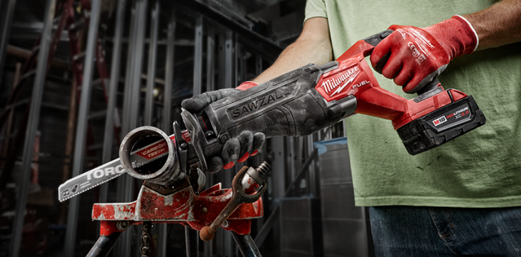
[INFO] estimated width of the reciprocating saw @ (x=291, y=118): 3.5 inches
[INFO] object width the gray work glove @ (x=232, y=144): 4.1 inches
[INFO] real length of the tool rubber grip: 9.1 inches
